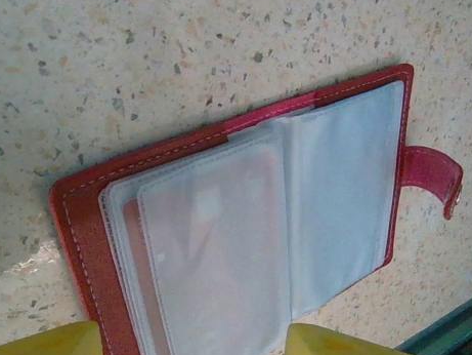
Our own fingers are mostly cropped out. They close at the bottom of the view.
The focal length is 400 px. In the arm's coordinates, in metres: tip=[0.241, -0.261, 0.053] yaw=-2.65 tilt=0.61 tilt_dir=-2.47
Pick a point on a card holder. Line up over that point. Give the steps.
Card holder: at (249, 238)
Spot straight below the gripper: (129, 277)
Error right in the picture: about 0.044 m
Error up in the picture: about 0.001 m
Picture right, in the arm's axes = (cos(yaw), sin(yaw)) = (cos(-2.65), sin(-2.65)) = (-0.882, -0.472)
Picture up, in the arm's axes = (-sin(yaw), cos(yaw)) = (0.472, -0.882)
Move = error right * picture right + error up * picture up = 0.044 * (-0.882, -0.472) + 0.001 * (0.472, -0.882) = (-0.038, -0.022) m
New position = tip + move = (0.241, -0.261) + (-0.038, -0.022) = (0.203, -0.283) m
Distance to move = sqrt((-0.038)^2 + (-0.022)^2) = 0.044 m
Lined up before the move (within 0.02 m)? 0.044 >= 0.02, so no
